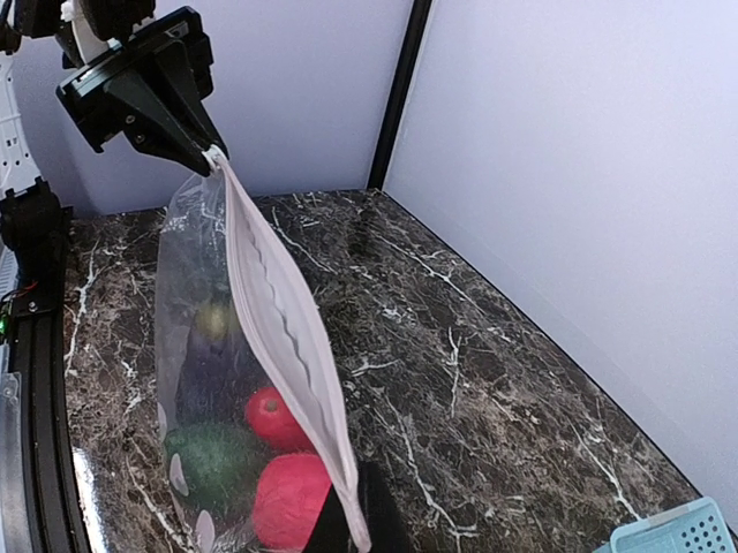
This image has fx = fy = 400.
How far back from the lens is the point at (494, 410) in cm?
around 47.8 centimeters
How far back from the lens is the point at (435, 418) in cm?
around 45.0 centimeters
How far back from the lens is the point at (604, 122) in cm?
around 50.2 centimeters
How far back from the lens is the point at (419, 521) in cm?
around 34.0 centimeters
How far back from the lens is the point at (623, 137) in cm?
around 48.3 centimeters
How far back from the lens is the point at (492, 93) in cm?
around 67.0 centimeters
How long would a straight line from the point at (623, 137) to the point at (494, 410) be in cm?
around 44.9 centimeters
